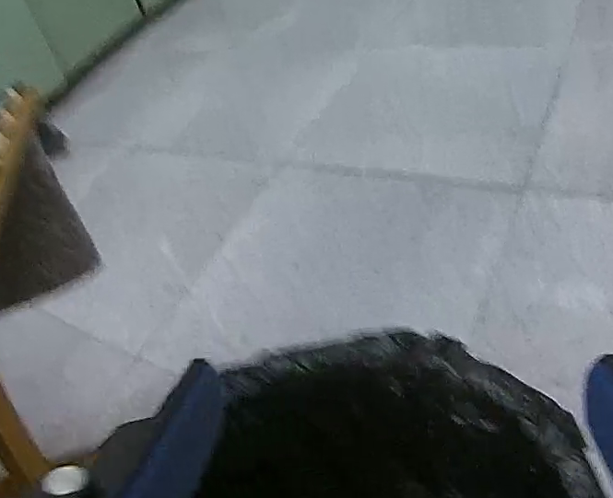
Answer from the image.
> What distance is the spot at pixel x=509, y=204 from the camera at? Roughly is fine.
88 cm
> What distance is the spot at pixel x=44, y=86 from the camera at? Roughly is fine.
178 cm
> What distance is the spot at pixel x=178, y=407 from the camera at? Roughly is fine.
10 cm
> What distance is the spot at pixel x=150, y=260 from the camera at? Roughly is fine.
107 cm
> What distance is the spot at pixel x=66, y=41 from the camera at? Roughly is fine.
182 cm
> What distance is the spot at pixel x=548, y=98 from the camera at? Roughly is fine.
104 cm
